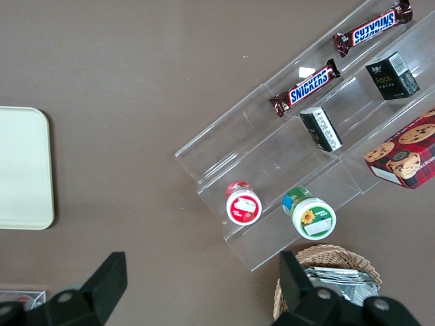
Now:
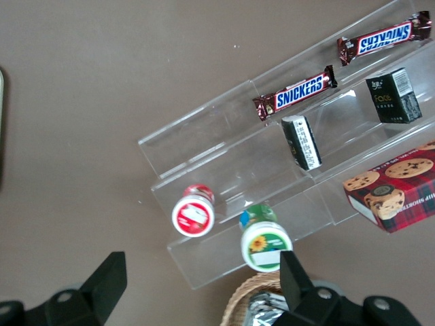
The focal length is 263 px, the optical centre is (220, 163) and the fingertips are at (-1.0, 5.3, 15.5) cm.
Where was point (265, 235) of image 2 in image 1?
[312, 209]
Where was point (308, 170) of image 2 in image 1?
[332, 151]
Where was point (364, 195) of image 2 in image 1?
[386, 163]
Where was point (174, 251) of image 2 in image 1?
[230, 241]
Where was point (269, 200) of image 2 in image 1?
[302, 183]
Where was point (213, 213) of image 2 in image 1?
[260, 202]
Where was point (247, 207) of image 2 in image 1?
[284, 193]
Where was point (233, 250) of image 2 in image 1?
[280, 230]
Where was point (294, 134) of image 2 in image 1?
[315, 123]
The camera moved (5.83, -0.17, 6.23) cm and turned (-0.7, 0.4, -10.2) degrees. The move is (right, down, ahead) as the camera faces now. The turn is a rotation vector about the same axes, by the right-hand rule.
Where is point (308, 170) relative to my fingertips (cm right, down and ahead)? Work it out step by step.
Match in image 1: (332, 151)
Lens distortion: small
Corrected for the turn = (332, 151) rotated by (0.7, -0.4, 10.2) degrees = (331, 168)
Shift in x = 331 - 308 = 23 px
Pixels from centre = 331 - 220 = 111 px
Depth = (focal length · move right - pixels from centre · move ahead) / shift = (263 · 5.83 - 111 · 6.23) / 23 = (1533.29 - 691.53) / 23 = 841.76 / 23 = 36.6 cm
Right of the camera = (x - centre x) · depth / focal length = (308 - 220) · 36.6 / 263 = 12.2 cm
Down from the camera = (y - centre y) · depth / focal length = (170 - 163) · 36.6 / 263 = 1.0 cm
Offset = (right, down, depth) - fingertips = (12.2, 1.0, 36.6) - (-1.0, 5.3, 15.5) = (13.2, -4.3, 21.1) cm
Is that point where the fingertips would close? no
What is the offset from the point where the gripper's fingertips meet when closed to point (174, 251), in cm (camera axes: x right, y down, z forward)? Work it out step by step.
Match in image 1: (230, 241)
Lens distortion: small
Corrected for the turn = (230, 241) rotated by (0.7, -0.4, 10.2) degrees = (215, 238)
Shift in x = 215 - 174 = 41 px
Pixels from centre = 215 - 220 = -5 px
Depth = (focal length · move right - pixels from centre · move ahead) / shift = (263 · 5.83 - (-5) · 6.23) / 41 = (1533.29 - (-31.15)) / 41 = 1564.44 / 41 = 38.2 cm
Right of the camera = (x - centre x) · depth / focal length = (174 - 220) · 38.2 / 263 = -6.7 cm
Down from the camera = (y - centre y) · depth / focal length = (251 - 163) · 38.2 / 263 = 12.8 cm
Offset = (right, down, depth) - fingertips = (-6.7, 12.8, 38.2) - (-1.0, 5.3, 15.5) = (-5.7, 7.5, 22.7) cm
Is that point where the fingertips would close? no
